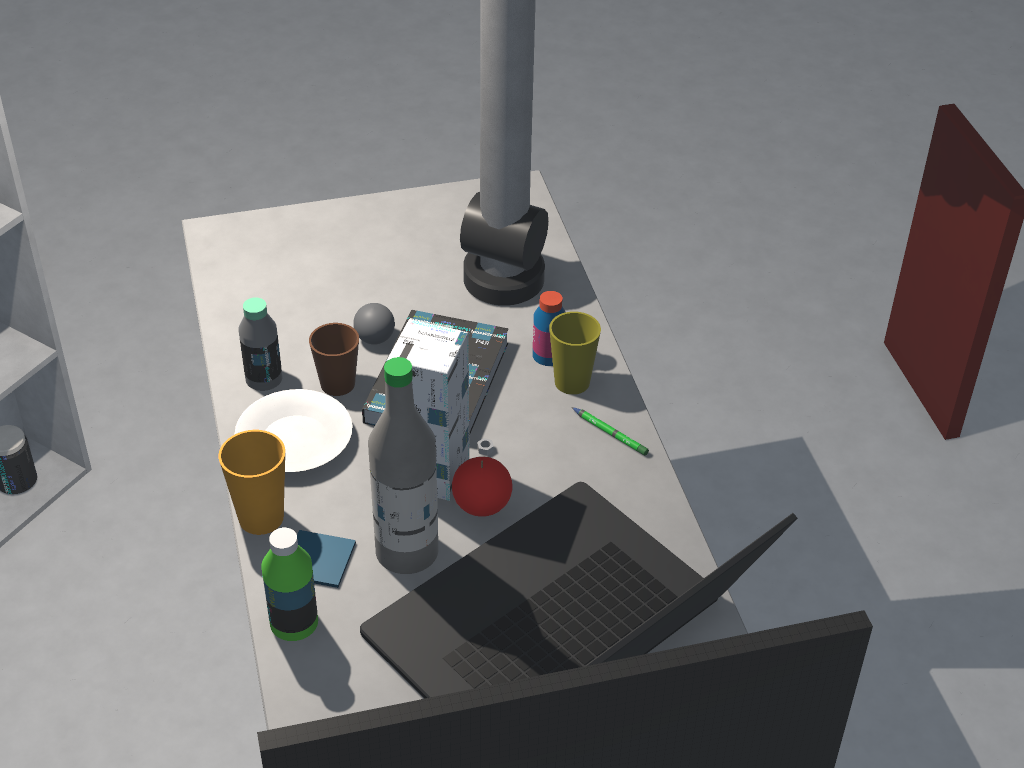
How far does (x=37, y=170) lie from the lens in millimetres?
3925

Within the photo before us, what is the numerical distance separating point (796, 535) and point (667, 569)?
49.83 inches

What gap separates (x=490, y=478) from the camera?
191.3cm

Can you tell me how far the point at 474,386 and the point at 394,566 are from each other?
0.308 m

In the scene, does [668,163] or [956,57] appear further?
[956,57]

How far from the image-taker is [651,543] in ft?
6.271

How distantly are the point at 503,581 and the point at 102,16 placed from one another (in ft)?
10.167

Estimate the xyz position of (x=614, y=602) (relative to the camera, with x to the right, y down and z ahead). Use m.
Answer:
(0.119, 0.254, 1.844)

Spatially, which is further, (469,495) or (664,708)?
(469,495)

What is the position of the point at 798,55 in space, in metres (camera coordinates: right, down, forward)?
(0.785, -0.901, 4.357)

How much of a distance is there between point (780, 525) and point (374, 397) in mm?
623

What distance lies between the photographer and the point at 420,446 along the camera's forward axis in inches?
69.32

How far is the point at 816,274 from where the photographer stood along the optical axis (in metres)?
3.671

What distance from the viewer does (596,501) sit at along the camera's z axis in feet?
6.430

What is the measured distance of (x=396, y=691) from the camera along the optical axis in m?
1.765

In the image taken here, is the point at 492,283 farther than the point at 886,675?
No

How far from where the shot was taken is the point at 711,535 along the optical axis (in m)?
3.088

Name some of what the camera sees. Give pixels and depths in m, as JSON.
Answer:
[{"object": "pen", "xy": [611, 431], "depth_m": 2.053}]
